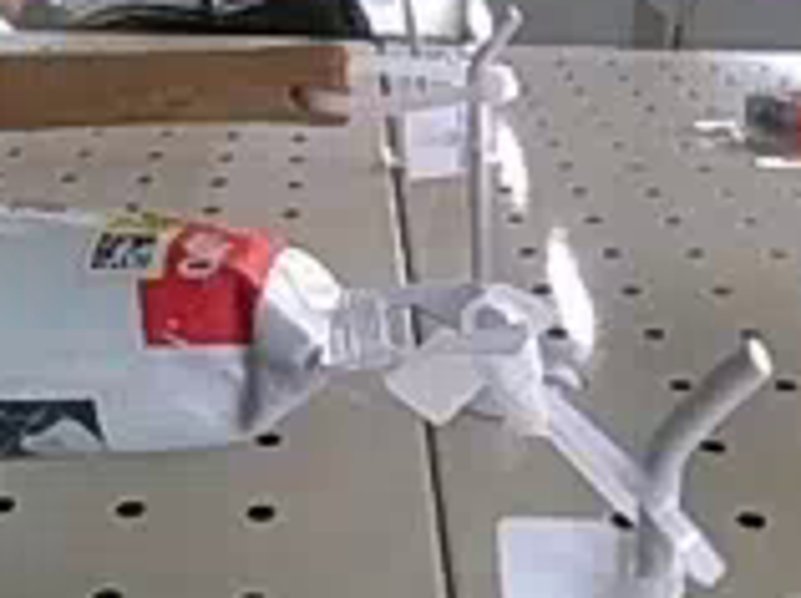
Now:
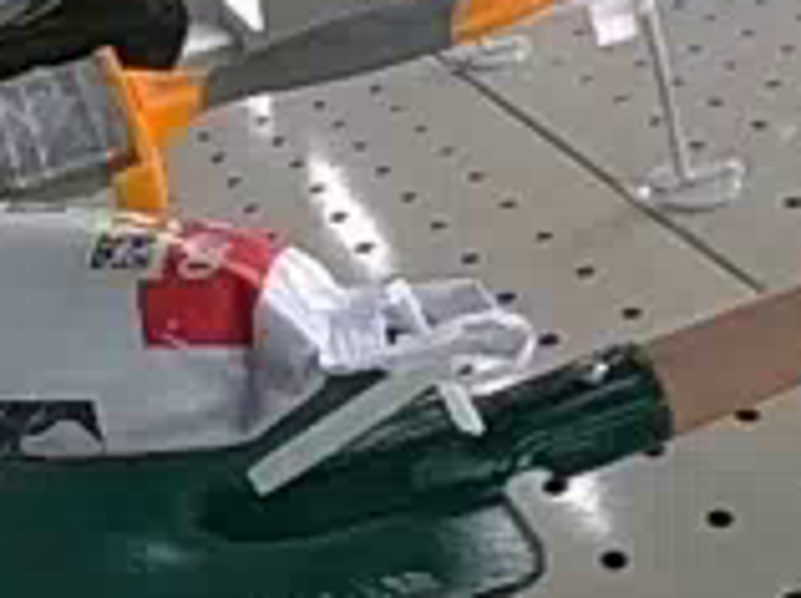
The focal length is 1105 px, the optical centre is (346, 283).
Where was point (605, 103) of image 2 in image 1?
hidden
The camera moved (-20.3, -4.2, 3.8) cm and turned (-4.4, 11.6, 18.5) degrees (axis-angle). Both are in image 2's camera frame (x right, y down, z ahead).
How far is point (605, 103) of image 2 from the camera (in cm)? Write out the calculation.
Match in image 1: hidden, so can't triangulate
Estimated depth ≈ 48.2 cm
